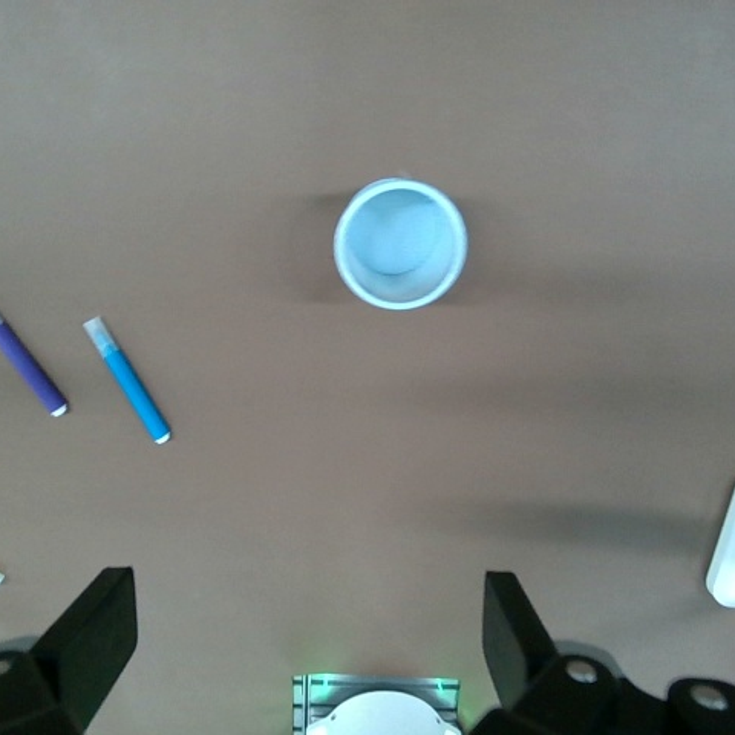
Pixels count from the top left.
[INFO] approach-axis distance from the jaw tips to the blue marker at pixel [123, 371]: 39 centimetres
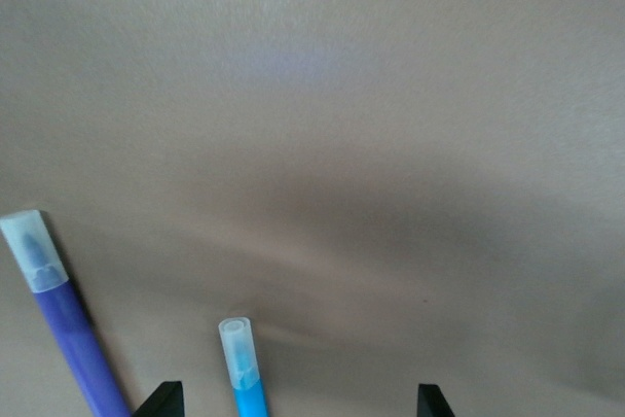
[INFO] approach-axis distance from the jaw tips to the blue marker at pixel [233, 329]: 4 centimetres
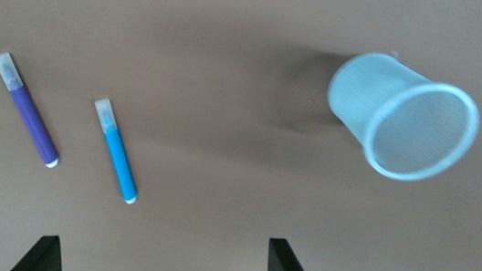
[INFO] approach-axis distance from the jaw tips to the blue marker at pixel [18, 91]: 20 centimetres
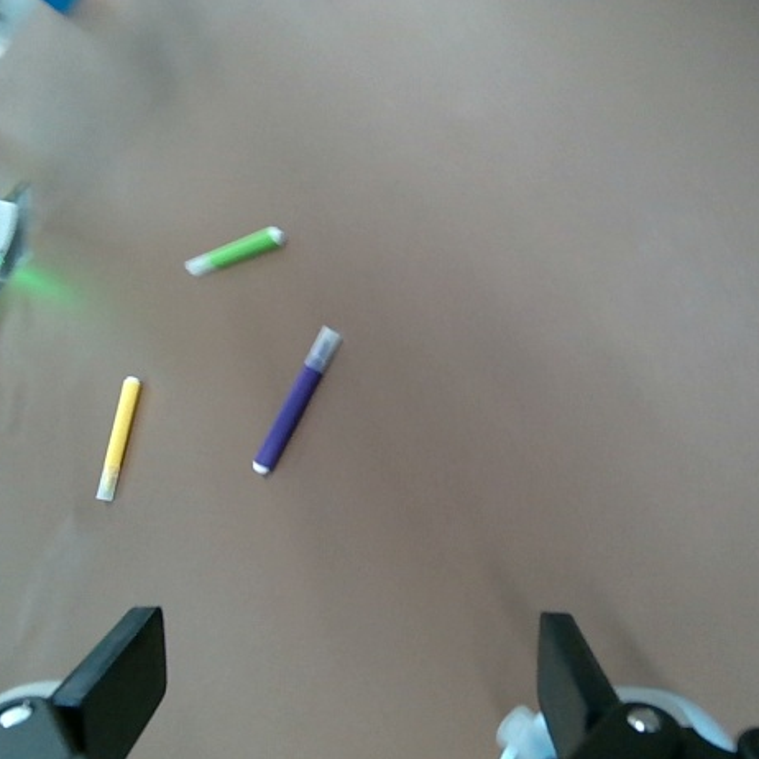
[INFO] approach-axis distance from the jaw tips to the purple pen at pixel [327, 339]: 37 centimetres
